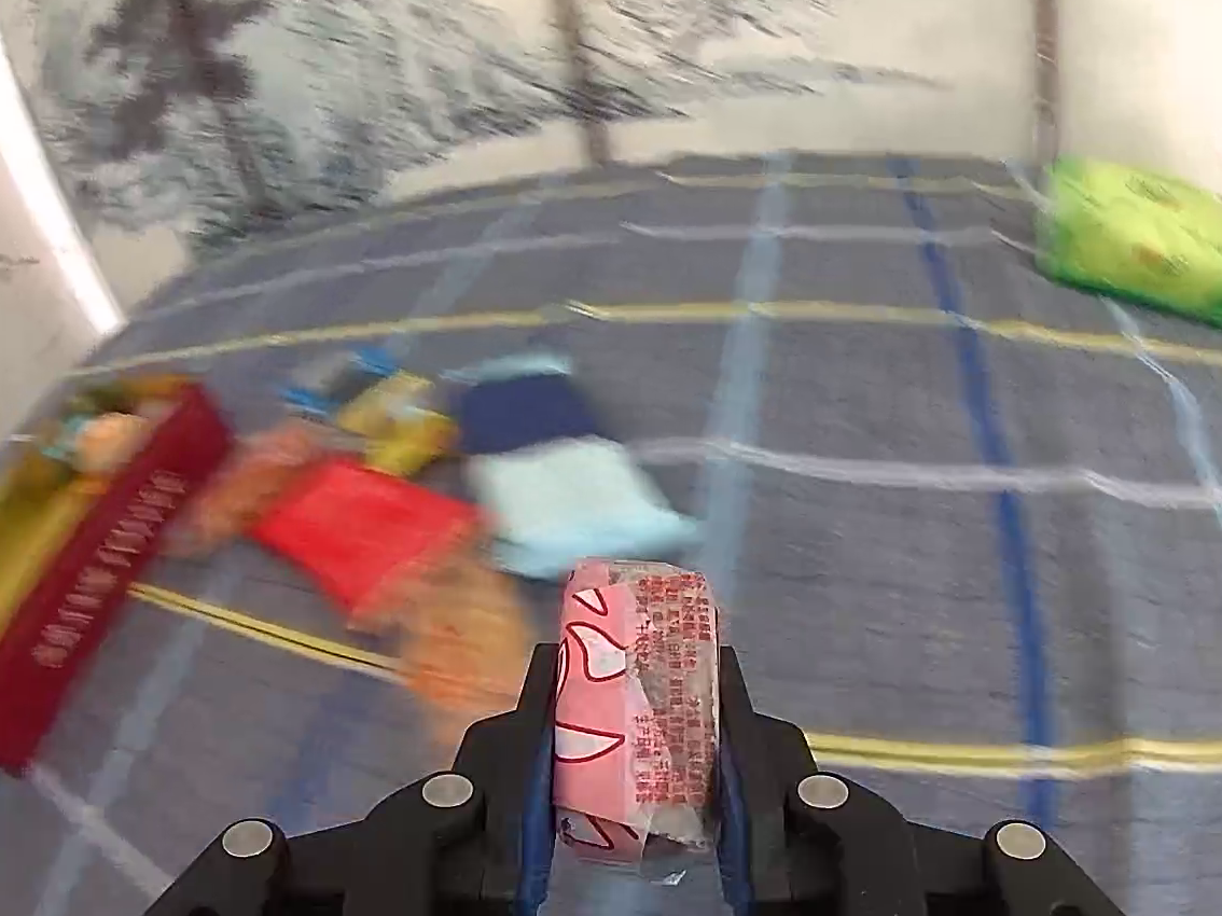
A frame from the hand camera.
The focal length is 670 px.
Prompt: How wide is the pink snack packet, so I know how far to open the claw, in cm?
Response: Looks like 2.4 cm.

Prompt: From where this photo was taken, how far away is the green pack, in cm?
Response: Close to 24.9 cm.

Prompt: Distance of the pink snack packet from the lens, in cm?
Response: Roughly 9.8 cm.

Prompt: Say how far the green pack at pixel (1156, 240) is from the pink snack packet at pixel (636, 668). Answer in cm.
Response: Looks like 35.3 cm.

